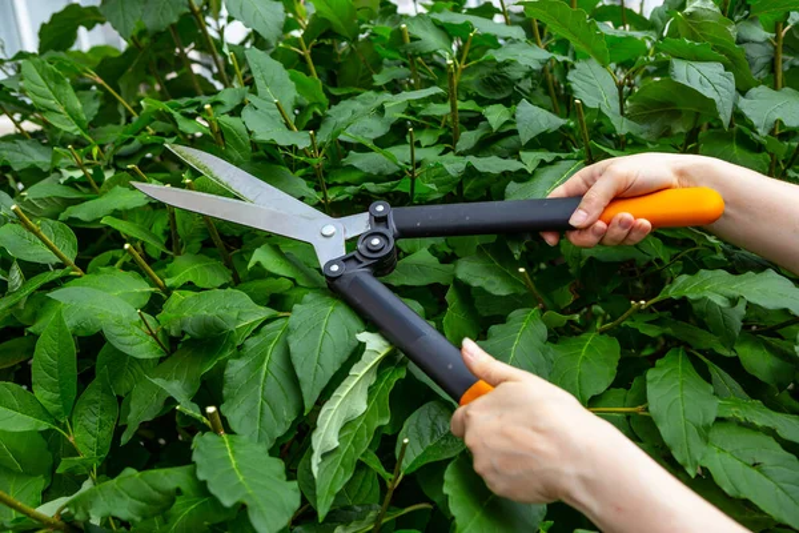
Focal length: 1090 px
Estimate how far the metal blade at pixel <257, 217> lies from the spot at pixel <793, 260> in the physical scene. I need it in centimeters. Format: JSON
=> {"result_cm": 54.1}
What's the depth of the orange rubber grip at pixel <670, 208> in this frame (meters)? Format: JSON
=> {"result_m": 1.065}
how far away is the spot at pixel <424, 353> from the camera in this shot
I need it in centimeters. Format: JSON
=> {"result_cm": 97.1}
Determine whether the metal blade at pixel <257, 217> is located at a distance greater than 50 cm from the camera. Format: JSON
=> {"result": true}
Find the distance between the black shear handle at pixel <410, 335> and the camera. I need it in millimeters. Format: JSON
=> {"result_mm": 980}
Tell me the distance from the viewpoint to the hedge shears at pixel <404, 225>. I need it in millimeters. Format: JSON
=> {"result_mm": 1083}
